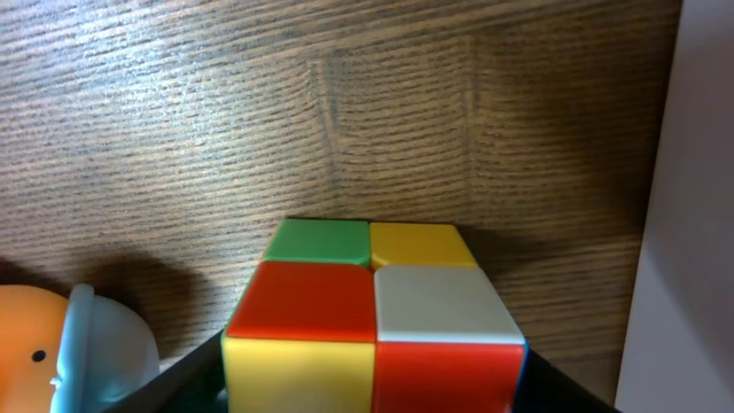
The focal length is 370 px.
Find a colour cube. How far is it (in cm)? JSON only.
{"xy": [373, 330], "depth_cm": 6.2}
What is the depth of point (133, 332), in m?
0.100
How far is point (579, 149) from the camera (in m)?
0.100
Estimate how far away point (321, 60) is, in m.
0.092
